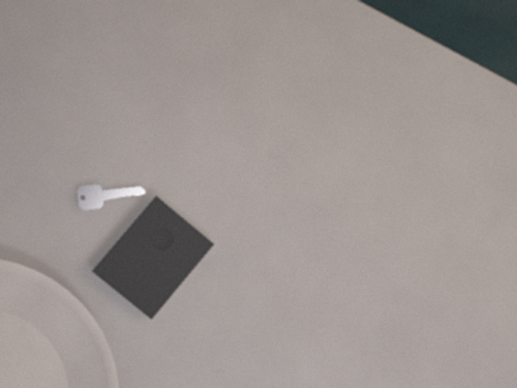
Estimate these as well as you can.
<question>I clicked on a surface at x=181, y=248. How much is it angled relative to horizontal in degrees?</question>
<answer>0</answer>
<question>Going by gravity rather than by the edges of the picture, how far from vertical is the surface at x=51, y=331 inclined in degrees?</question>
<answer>74</answer>
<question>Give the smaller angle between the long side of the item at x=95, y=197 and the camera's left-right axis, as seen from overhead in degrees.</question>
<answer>6</answer>
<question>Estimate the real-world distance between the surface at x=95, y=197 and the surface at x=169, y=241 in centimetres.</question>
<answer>7</answer>
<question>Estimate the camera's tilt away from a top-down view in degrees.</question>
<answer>10</answer>
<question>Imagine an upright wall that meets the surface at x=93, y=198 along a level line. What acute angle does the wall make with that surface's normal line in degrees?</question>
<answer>0</answer>
